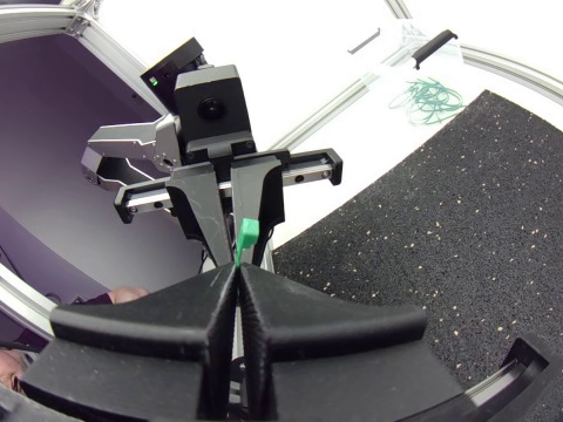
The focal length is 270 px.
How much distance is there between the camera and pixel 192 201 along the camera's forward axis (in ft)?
0.466

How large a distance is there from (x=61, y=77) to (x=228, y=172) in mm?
2483

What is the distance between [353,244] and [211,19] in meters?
0.656

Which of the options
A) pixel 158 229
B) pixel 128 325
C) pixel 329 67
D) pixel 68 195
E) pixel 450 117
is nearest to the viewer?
pixel 128 325

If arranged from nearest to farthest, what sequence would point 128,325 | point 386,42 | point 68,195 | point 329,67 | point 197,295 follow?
point 128,325
point 197,295
point 386,42
point 329,67
point 68,195

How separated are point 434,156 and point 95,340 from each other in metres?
0.507

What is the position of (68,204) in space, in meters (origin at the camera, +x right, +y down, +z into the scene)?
(-1.177, -0.022, 1.142)

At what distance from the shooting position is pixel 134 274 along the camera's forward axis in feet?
4.385

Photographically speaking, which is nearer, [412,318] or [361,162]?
[412,318]

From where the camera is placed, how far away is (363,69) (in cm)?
49.5

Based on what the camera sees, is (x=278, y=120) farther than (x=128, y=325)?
Yes

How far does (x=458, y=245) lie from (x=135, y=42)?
33.90 inches

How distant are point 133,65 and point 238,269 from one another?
72.8 cm

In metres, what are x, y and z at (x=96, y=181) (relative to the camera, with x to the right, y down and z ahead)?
(-0.304, -0.048, 0.364)

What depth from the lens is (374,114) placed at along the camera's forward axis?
632 mm

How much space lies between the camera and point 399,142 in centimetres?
51.6

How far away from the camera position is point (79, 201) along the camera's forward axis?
48.08 inches

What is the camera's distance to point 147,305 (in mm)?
49

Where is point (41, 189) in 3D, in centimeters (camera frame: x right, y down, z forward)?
(-128.7, -10.2, 100.9)

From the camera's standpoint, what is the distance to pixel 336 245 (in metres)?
0.457

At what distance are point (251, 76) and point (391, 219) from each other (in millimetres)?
547

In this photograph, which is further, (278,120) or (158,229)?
(158,229)

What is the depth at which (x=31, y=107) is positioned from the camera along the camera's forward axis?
109.9 cm
